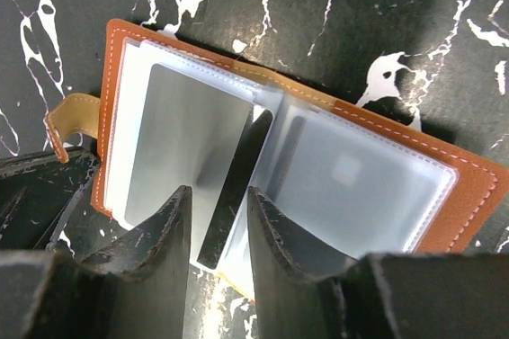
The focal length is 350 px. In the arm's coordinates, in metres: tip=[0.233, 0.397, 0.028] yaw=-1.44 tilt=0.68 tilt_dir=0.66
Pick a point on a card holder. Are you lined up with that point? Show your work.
Card holder: at (474, 183)
Going straight down, the gripper lands at: (222, 196)
Offset right in the picture ≈ 0.091 m
Offset up in the picture ≈ 0.016 m
Picture right, in the arm's axes = (cos(yaw), sin(yaw)) = (cos(-1.44), sin(-1.44)) = (0.130, -0.991)
Picture up, in the arm's axes = (-sin(yaw), cos(yaw)) = (0.991, 0.130)
Move = offset right * picture right + offset up * picture up = 0.091 * (0.130, -0.991) + 0.016 * (0.991, 0.130) = (0.028, -0.088) m
Goal = tip + move = (0.233, 0.397) + (0.028, -0.088) = (0.261, 0.309) m
Length of the move = sqrt(0.028^2 + (-0.088)^2) = 0.092 m
Lined up (within 0.02 m)? 0.092 >= 0.02, so no
